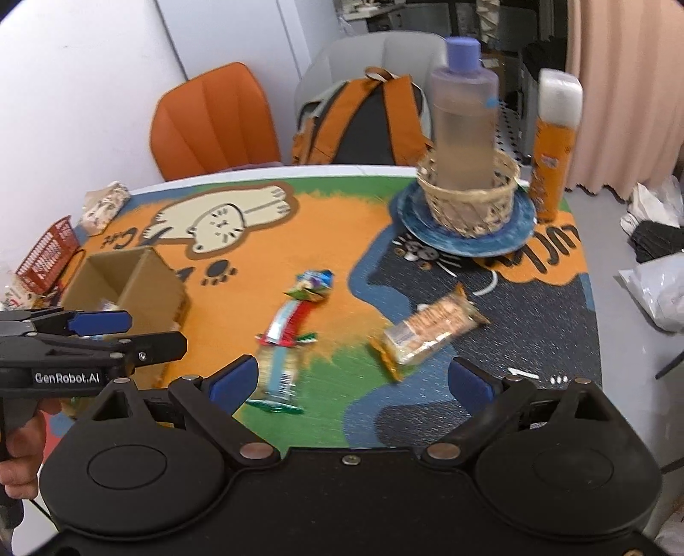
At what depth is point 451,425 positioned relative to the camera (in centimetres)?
23.4

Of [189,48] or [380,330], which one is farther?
[189,48]

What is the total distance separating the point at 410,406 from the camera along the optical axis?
0.826ft

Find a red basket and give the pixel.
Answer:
(47, 252)

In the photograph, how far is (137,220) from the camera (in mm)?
573

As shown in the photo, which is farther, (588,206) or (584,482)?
(588,206)

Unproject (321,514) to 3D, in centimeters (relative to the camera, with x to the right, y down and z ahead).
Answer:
(-0.5, 3.7, 4.1)

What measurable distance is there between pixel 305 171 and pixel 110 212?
51.8 cm

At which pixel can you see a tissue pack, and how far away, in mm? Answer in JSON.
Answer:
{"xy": [103, 205], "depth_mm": 583}

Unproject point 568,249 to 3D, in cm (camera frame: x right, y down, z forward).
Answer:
(25.9, -3.8, 31.6)

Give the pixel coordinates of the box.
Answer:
(128,282)

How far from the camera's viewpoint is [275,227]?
1.434 feet

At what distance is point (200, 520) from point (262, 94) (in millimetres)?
1123

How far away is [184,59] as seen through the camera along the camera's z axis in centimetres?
89.4

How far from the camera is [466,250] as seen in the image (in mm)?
304

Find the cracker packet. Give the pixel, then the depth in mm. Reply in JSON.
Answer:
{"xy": [428, 332], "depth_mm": 266}

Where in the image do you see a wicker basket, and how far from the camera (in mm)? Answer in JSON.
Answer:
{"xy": [468, 205], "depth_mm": 288}

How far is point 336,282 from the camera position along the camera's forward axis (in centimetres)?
35.2

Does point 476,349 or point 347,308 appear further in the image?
point 347,308

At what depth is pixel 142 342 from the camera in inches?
6.23

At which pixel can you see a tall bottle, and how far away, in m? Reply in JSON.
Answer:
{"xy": [464, 116], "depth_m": 0.240}

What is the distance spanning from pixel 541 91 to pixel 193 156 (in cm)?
115.3

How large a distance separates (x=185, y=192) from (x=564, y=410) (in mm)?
695
